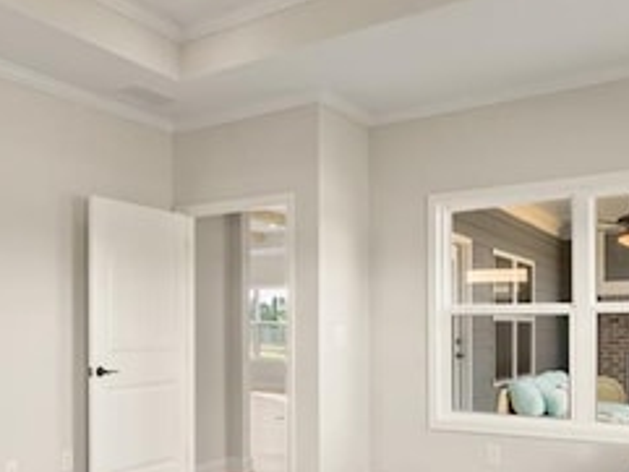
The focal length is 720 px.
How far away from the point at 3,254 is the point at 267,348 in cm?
680

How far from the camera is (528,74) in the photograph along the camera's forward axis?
448 centimetres

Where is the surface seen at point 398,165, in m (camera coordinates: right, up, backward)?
(0.56, 0.46, -5.13)

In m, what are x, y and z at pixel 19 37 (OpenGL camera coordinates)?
(-1.54, 1.01, -3.76)

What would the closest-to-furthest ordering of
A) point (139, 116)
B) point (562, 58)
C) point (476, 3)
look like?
point (476, 3)
point (562, 58)
point (139, 116)

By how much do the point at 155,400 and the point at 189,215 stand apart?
1368 millimetres

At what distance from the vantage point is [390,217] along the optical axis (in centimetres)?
512

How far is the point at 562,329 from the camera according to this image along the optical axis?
4.62 m

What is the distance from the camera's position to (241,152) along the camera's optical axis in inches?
197

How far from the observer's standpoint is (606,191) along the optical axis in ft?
14.5

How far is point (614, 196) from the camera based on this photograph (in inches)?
177

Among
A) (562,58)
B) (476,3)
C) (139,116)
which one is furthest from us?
(139,116)

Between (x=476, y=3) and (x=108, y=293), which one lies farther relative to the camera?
(x=108, y=293)

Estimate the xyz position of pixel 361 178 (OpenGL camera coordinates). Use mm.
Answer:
(311, 374, -5152)

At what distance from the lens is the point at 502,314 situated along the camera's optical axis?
15.8 feet

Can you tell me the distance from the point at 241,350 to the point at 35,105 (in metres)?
2.65

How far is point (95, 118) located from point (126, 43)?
797 mm

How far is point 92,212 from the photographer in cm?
433

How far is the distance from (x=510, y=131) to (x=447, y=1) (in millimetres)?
1401

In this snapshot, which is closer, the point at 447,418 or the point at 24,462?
the point at 24,462

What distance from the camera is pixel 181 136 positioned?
533 cm

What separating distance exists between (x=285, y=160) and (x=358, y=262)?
2.88ft
